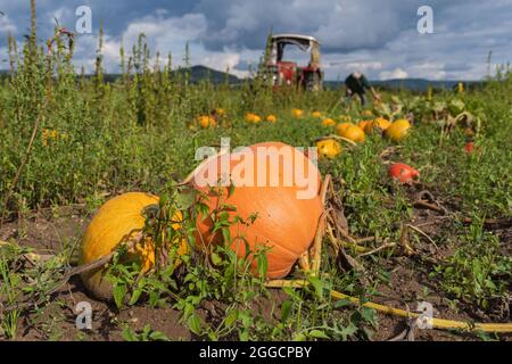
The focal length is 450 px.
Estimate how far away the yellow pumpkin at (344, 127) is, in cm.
584.4
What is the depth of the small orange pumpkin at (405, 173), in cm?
386.3
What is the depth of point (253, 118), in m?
8.05
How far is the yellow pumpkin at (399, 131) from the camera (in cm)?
581.2
